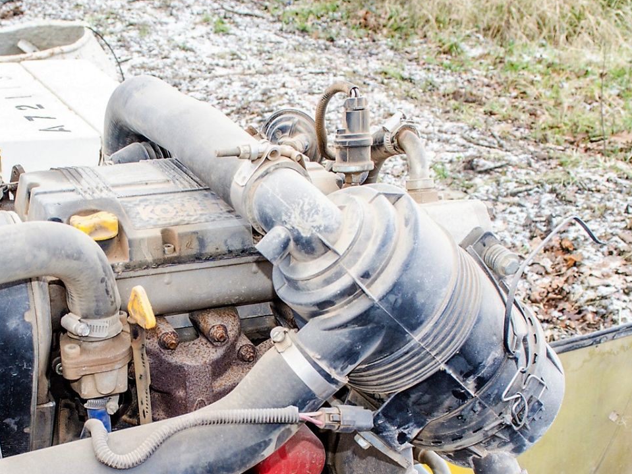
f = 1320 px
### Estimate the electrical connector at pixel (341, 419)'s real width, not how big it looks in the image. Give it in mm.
Around 24 millimeters.

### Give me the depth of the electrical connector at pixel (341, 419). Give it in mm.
Around 1154 millimeters.

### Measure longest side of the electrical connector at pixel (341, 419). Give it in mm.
Around 63 millimeters.

